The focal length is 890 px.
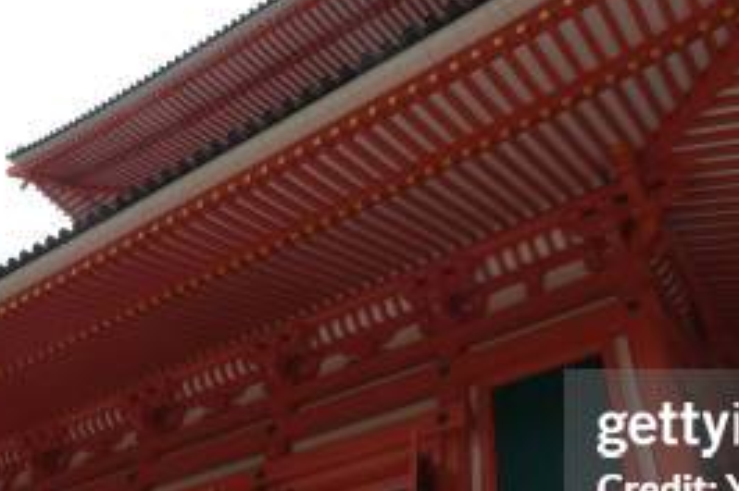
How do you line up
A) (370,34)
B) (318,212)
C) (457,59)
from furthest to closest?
(370,34) > (318,212) > (457,59)

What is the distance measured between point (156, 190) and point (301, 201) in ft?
4.18

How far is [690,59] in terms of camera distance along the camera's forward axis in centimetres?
619

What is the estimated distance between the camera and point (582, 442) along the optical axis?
6954 mm

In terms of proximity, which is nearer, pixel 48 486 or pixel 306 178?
pixel 306 178

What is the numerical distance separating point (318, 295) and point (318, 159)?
6.50ft

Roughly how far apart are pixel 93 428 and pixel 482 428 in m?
5.57

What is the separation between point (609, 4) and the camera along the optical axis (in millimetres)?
5758

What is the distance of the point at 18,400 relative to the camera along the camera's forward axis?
10.5 metres

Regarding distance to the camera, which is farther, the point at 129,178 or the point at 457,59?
the point at 129,178

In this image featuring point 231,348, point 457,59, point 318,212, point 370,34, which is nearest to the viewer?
point 457,59

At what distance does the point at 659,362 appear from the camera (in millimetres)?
6884

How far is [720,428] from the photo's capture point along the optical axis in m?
8.15

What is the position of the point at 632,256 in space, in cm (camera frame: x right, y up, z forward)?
(218, -9, 725)

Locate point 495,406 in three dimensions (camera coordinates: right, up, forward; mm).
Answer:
(1116, -1418, 7717)

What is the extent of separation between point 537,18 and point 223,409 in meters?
5.81

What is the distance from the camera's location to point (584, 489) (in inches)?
263

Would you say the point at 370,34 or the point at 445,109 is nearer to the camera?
the point at 445,109

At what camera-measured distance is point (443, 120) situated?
6.70 m

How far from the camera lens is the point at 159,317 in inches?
354

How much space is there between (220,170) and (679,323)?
435cm

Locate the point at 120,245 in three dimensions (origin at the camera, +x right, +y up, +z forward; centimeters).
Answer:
(-223, 0, 808)

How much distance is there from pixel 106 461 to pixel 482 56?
703 centimetres
